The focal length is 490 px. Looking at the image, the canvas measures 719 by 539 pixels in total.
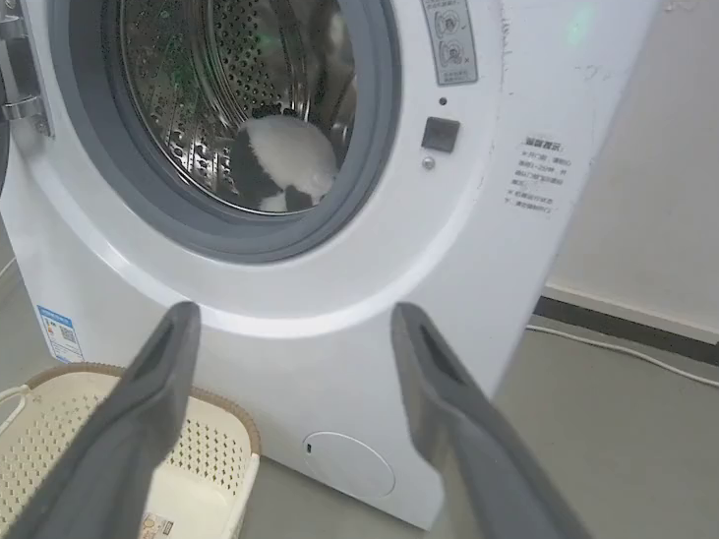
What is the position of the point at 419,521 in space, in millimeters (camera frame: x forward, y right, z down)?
(564, 70, 295)

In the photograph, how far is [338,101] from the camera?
28.54 inches

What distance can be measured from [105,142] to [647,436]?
843 millimetres

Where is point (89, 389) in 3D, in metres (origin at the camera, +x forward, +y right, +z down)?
(0.546, -0.333, 0.148)

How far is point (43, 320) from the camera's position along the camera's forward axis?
63.6 cm

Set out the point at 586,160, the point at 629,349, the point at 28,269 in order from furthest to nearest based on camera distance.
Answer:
the point at 629,349 → the point at 28,269 → the point at 586,160

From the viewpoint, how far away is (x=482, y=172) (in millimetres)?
343

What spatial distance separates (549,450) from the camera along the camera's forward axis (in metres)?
0.724

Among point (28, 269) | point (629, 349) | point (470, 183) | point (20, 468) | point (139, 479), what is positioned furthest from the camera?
point (629, 349)

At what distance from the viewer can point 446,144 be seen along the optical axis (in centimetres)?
35.3

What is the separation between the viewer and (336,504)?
608 mm

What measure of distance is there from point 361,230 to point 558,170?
15.3 cm

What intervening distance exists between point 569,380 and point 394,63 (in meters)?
0.684

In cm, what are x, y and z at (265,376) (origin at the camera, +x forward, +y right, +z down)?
(52.2, -10.4, 11.9)

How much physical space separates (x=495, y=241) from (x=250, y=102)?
564 mm

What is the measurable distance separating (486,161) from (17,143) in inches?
18.94

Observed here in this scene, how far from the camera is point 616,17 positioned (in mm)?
275

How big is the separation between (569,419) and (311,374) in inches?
18.95

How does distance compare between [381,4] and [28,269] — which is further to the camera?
[28,269]

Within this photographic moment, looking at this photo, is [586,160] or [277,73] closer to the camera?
[586,160]

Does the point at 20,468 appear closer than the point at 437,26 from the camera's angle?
No

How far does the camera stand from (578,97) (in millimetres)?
298

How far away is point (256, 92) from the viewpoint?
0.766 m
